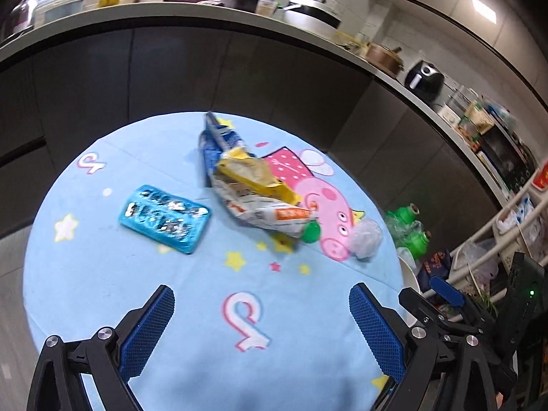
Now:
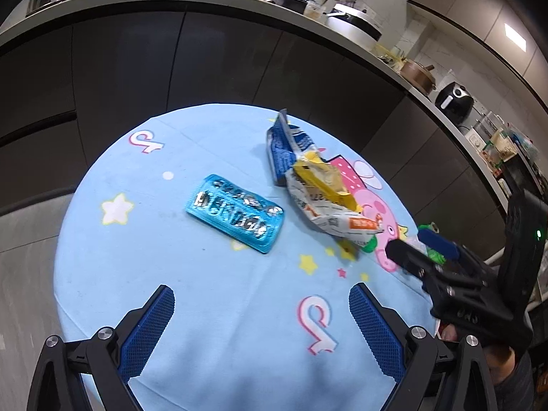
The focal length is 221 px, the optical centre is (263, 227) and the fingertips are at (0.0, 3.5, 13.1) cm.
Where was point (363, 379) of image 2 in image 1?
[307, 377]
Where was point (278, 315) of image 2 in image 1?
[202, 313]
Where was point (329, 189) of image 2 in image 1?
[254, 183]
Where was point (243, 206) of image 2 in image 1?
[168, 211]
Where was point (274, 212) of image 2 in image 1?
[199, 213]
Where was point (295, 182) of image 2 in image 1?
[216, 181]
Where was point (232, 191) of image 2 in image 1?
[160, 198]
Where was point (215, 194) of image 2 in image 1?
[142, 203]
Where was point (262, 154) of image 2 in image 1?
[196, 159]
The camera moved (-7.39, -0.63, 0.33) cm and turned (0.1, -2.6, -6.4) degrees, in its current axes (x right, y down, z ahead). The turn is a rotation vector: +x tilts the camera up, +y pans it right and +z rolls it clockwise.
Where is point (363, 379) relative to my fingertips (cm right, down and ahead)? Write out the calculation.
Same point in image 1: (307, 377)
Lens distortion: too large to triangulate
Depth by eye ~ 18.1 cm
Right of the camera ~ 11.0 cm
Down from the camera ~ 16.7 cm
Offset = (right, down, depth) - fingertips = (11.0, 16.7, 18.1) - (0.0, 3.5, 13.1) = (11.0, 13.2, 5.0) cm
Between the fingers? no
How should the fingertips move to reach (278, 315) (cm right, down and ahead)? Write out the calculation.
Same point in image 1: (202, 313)
Lens distortion: too large to triangulate
Depth by eye ~ 19.7 cm
Right of the camera ~ 1.4 cm
Down from the camera ~ 8.3 cm
Offset = (right, down, depth) - fingertips = (1.4, 8.3, 19.7) - (0.0, 3.5, 13.1) = (1.4, 4.8, 6.6) cm
Between the fingers? no
